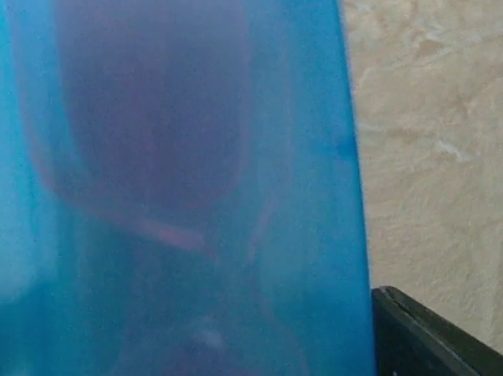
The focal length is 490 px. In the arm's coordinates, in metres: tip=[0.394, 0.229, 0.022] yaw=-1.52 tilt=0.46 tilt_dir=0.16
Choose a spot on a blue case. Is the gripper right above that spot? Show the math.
Blue case: pixel (171, 228)
Spot straight below the gripper: (186, 305)
Error right in the picture: about -0.002 m
Error up in the picture: about 0.016 m
Picture right, in the arm's axes = (cos(yaw), sin(yaw)) = (cos(-1.52), sin(-1.52)) = (0.051, -0.999)
Picture up, in the arm's axes = (-sin(yaw), cos(yaw)) = (0.999, 0.051)
Move = error right * picture right + error up * picture up = -0.002 * (0.051, -0.999) + 0.016 * (0.999, 0.051) = (0.016, 0.003) m
Goal = tip + move = (0.394, 0.229) + (0.016, 0.003) = (0.410, 0.232) m
Distance to move = sqrt(0.016^2 + 0.003^2) = 0.016 m
Lined up (within 0.02 m)? 0.016 < 0.02, so yes
